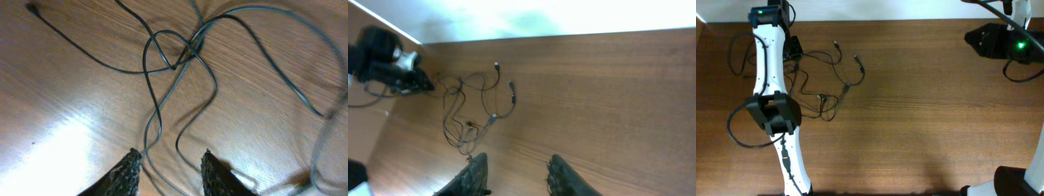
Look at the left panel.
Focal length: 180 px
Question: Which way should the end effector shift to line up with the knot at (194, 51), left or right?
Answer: Right

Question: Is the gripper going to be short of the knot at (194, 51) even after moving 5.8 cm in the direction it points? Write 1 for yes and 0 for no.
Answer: 1

